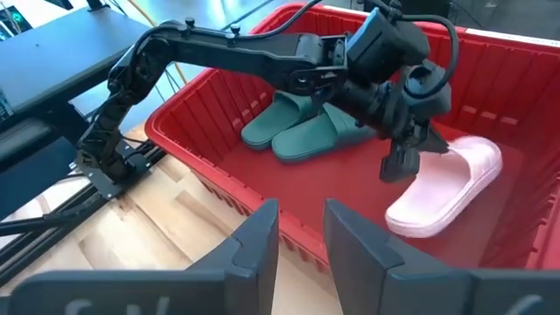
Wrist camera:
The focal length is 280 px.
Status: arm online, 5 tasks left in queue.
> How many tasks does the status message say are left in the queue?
5 tasks
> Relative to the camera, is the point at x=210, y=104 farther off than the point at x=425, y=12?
nope
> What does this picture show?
A black robot arm reaches into a red plastic bin containing a pair of green slides and a pink slide, with dark gripper fingers in the foreground.
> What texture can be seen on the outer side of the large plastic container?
Its outer side has raised vertical ribs.
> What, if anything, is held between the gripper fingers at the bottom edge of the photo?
Nothing is held between those fingers.
